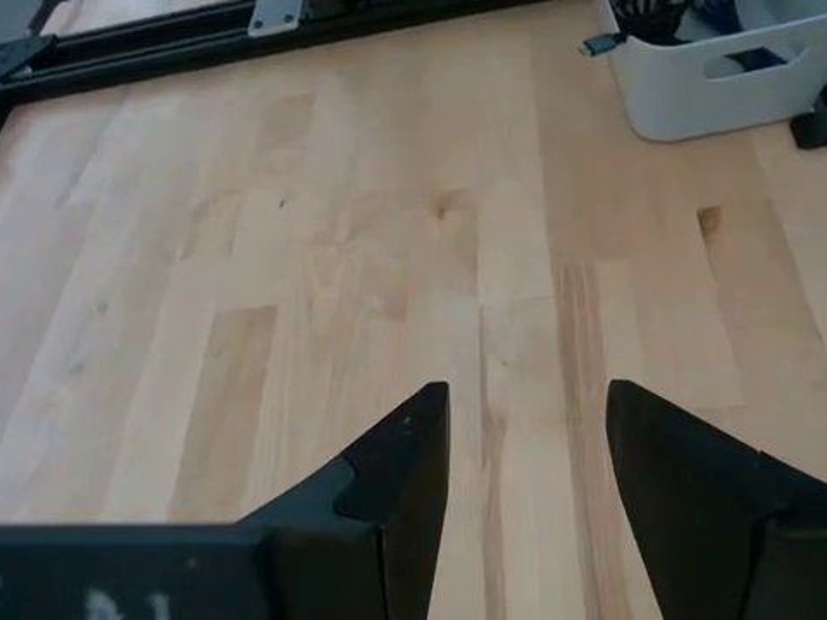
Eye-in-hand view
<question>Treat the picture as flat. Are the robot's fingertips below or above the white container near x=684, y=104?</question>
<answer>In the picture, the robot's fingertips are below the white container near x=684, y=104.</answer>
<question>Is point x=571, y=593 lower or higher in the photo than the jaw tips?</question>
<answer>In the photo, point x=571, y=593 appears lower than the jaw tips.</answer>
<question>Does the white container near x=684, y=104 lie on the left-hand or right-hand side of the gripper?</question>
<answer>Right!</answer>
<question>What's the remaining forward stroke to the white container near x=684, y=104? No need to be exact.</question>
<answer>Estimated 28 centimeters.</answer>
